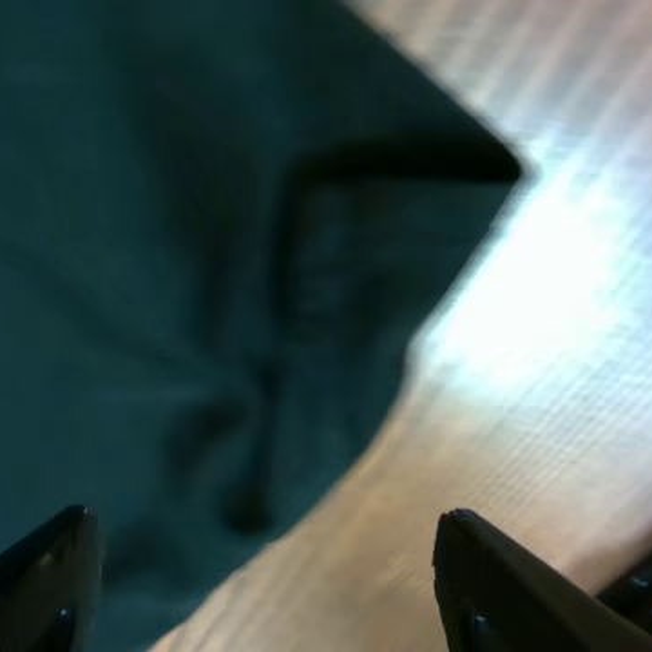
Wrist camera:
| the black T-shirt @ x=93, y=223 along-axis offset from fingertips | 75 mm |
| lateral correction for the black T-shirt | left |
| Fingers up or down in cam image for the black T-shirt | up |
